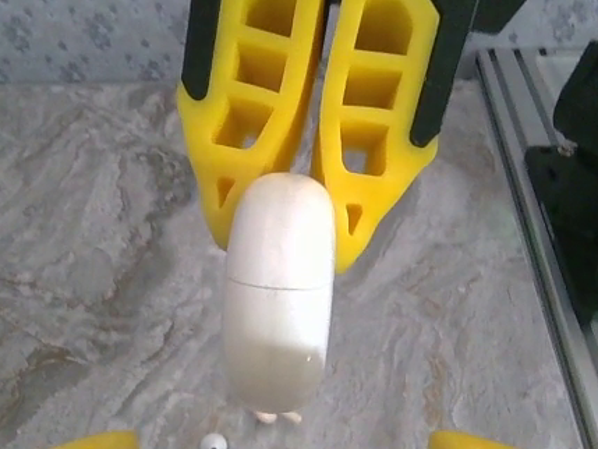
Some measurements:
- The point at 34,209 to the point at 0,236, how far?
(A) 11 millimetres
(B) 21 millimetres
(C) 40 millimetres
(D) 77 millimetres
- (C) 40 millimetres
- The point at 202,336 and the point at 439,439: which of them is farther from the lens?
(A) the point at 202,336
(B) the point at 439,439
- (A) the point at 202,336
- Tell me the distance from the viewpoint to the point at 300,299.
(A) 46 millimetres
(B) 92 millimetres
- (B) 92 millimetres
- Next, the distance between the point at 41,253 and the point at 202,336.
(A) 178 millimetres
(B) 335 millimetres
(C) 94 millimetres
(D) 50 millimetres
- (A) 178 millimetres
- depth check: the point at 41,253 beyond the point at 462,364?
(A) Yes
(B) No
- (A) Yes
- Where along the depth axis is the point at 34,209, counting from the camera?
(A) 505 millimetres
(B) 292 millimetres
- (A) 505 millimetres
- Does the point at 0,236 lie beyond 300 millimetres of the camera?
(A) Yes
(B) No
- (A) Yes
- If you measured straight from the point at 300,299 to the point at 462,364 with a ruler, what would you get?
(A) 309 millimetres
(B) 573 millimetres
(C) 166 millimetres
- (A) 309 millimetres
